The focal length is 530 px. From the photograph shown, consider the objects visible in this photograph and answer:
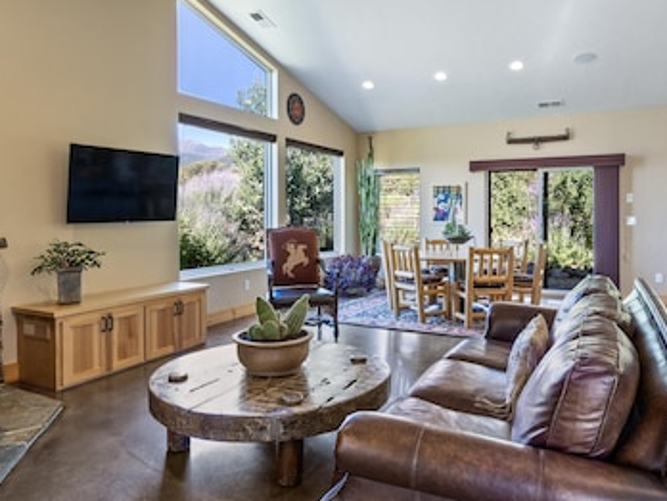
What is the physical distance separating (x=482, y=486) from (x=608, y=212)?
6.78m

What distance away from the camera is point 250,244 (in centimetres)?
672

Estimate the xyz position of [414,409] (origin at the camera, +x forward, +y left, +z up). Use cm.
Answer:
(207, -32, -61)

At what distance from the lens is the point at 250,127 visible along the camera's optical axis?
634cm

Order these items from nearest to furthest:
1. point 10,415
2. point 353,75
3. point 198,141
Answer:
point 10,415 < point 198,141 < point 353,75

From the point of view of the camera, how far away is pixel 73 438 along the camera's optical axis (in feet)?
9.95

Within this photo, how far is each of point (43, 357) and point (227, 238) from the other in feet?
9.08

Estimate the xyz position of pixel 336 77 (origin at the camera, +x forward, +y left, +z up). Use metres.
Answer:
(7.00, -0.04, 2.36)

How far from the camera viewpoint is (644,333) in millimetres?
1883

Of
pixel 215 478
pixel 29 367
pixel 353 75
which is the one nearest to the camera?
pixel 215 478

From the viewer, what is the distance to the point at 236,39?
6100 mm

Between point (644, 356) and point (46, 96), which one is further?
point (46, 96)

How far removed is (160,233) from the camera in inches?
204

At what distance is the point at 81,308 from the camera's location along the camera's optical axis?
3981mm

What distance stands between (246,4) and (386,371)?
14.4 ft

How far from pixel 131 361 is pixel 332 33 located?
13.3 ft

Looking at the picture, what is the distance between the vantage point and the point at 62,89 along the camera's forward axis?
420 centimetres

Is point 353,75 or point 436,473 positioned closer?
point 436,473

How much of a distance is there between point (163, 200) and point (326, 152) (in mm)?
3513

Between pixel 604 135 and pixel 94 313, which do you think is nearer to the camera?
pixel 94 313

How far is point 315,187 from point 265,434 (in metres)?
5.94

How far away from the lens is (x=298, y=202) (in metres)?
7.56

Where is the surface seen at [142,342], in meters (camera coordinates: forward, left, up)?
(4.44, 1.58, -0.75)
